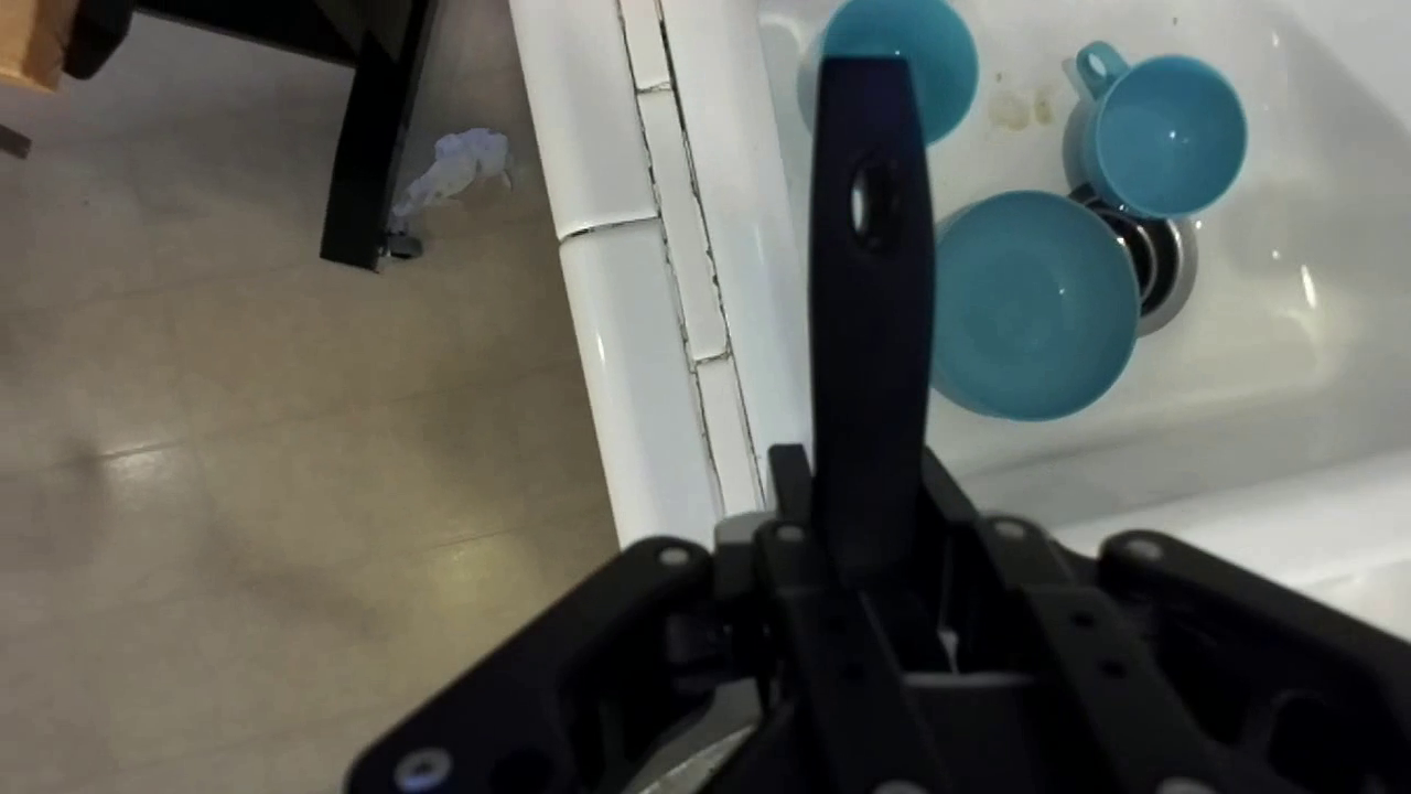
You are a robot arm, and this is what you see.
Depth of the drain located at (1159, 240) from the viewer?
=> The camera is 546 millimetres from the drain located at (1159, 240).
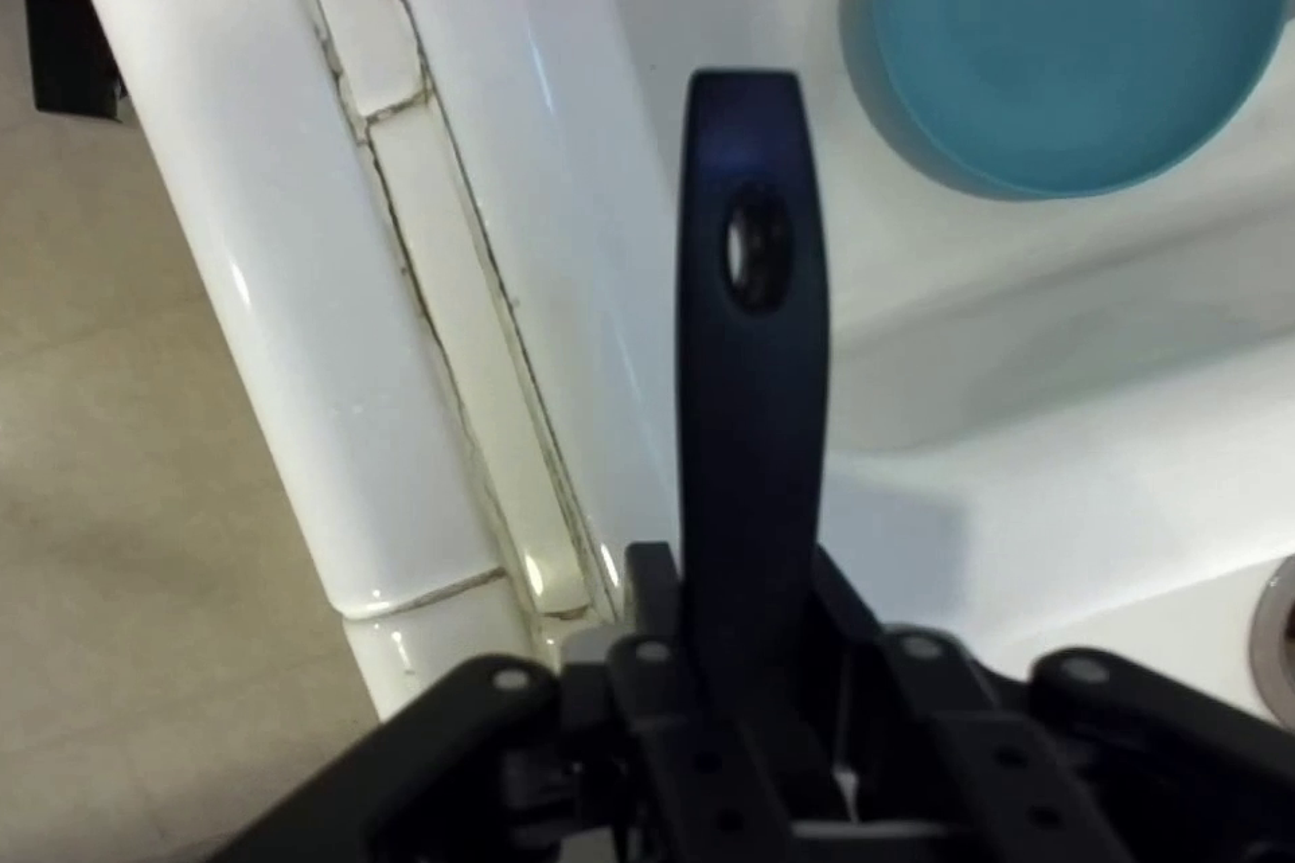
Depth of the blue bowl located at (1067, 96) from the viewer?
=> The camera is 358 millimetres from the blue bowl located at (1067, 96).
